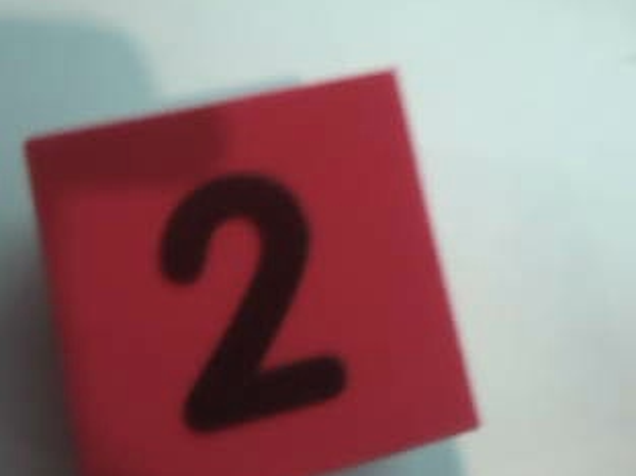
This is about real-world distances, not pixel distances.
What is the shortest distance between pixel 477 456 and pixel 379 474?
19 millimetres

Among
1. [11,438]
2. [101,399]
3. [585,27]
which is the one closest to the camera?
[101,399]

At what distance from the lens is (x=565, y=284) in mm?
182

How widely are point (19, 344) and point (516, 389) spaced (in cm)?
9.0

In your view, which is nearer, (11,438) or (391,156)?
(391,156)

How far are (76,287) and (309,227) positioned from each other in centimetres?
3.0

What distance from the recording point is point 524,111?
185 mm

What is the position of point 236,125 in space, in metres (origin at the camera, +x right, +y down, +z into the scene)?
(-0.011, -0.015, 0.126)

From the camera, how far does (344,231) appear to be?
0.13m

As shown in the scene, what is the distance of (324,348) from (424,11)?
0.09 meters

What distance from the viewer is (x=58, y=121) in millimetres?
175

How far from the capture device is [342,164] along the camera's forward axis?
0.13 metres

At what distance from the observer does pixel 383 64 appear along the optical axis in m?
0.18

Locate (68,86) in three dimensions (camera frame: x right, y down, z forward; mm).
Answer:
(-46, -28, 176)

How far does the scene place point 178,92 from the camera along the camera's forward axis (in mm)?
178

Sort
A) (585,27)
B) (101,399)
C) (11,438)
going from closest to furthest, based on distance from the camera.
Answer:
(101,399), (11,438), (585,27)

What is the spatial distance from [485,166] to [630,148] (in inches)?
1.25

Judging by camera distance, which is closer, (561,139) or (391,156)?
(391,156)

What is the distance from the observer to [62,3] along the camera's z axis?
0.18m

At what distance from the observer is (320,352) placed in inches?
4.90

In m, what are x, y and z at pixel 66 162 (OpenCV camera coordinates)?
(-0.032, -0.010, 0.123)

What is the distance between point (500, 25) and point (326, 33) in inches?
1.43
